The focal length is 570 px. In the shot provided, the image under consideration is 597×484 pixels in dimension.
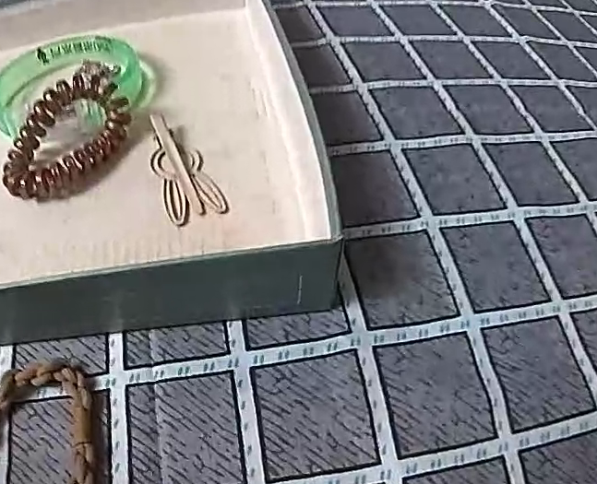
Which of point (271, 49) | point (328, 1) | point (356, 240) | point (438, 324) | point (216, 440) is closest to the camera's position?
point (216, 440)

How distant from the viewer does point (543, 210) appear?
0.726 ft

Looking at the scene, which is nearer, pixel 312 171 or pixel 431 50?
pixel 312 171

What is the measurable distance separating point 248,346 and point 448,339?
6.6 centimetres

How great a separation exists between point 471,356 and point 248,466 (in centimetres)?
8.1

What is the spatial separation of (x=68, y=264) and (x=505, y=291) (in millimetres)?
157

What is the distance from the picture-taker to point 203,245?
0.654ft

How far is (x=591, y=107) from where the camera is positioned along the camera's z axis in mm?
274

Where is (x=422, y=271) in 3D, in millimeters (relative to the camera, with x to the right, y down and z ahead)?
(44, 9, 198)

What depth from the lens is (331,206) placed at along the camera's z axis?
0.172m

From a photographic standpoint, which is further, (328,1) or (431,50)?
(328,1)

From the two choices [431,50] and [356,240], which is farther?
[431,50]

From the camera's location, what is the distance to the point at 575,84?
0.940 ft

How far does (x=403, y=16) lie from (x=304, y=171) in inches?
6.53

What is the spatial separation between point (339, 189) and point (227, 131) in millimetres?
55

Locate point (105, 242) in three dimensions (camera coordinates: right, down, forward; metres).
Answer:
(-0.070, -0.001, 0.199)

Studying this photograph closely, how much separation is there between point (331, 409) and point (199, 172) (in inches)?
4.25

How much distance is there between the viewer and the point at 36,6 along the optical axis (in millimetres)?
279

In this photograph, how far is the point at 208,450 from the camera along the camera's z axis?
154 millimetres

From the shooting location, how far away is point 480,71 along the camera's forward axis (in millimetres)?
283

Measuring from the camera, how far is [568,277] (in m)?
0.201

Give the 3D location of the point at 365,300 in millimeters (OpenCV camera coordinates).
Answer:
(23, 19, 189)

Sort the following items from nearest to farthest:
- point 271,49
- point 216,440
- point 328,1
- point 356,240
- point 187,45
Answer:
point 216,440 < point 356,240 < point 271,49 < point 187,45 < point 328,1
